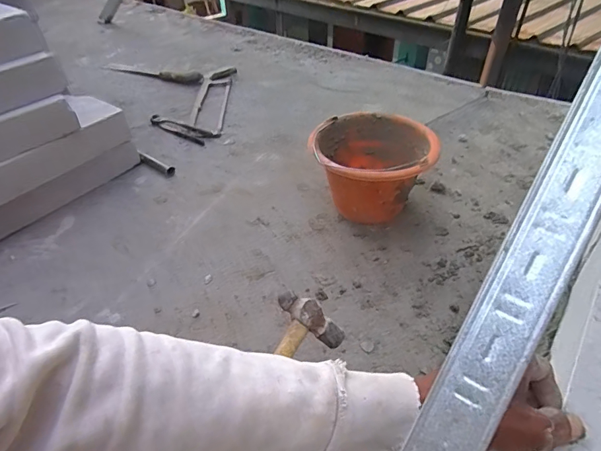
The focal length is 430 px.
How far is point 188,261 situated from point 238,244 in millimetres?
104

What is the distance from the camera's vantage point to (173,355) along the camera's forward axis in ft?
0.813

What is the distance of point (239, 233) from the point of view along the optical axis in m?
0.893

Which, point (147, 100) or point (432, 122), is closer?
point (432, 122)

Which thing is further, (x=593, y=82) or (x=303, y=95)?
(x=303, y=95)

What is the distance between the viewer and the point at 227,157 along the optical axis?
44.09 inches

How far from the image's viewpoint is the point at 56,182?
91.4cm

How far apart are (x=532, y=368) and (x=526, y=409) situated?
0.129 feet

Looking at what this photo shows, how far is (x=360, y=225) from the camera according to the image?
911 millimetres

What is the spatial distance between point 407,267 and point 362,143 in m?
0.310

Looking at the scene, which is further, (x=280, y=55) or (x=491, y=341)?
(x=280, y=55)

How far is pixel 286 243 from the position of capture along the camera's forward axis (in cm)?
87.7

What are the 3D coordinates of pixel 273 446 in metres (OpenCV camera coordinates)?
(-0.016, 0.133, 0.256)

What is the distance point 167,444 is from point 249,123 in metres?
1.109

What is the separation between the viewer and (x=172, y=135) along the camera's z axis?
1.209 meters

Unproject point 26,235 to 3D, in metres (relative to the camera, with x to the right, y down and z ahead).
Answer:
(-0.571, 0.020, 0.888)

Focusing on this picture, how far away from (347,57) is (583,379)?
1.545 metres

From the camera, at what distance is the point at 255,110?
4.322ft

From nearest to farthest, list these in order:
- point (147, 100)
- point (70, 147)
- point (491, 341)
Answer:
point (491, 341) → point (70, 147) → point (147, 100)

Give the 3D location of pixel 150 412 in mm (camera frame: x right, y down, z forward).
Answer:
(-80, 101, 229)

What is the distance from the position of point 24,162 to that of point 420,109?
1.068 m

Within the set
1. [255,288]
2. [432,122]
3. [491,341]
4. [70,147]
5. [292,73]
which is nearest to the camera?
[491,341]

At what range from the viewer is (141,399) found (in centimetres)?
22.5
